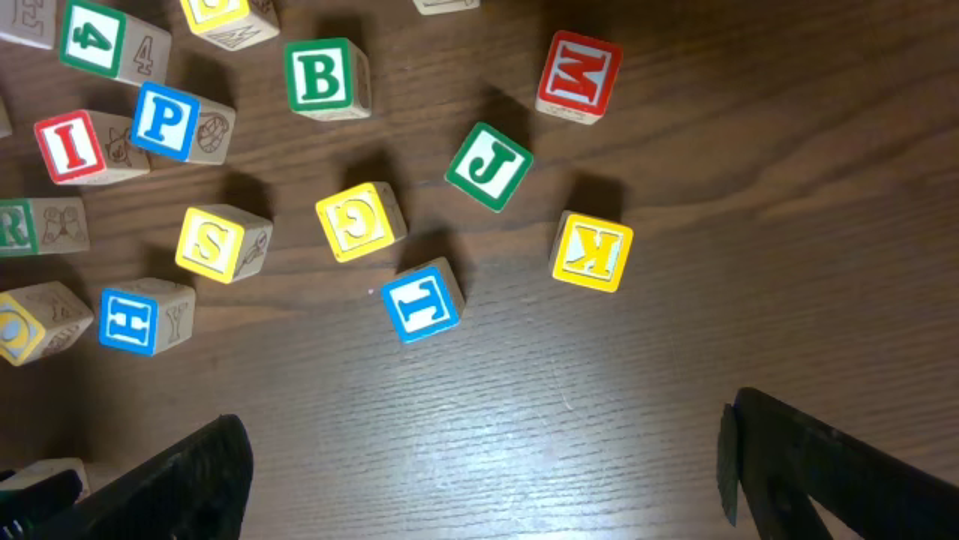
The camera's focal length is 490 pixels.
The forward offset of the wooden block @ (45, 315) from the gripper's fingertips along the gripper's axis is 14.6 cm.
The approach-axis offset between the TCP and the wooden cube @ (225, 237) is 14.4 cm.
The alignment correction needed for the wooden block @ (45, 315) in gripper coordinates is 22.6 cm left and 5.6 cm down.
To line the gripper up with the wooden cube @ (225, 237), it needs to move 12.0 cm left.
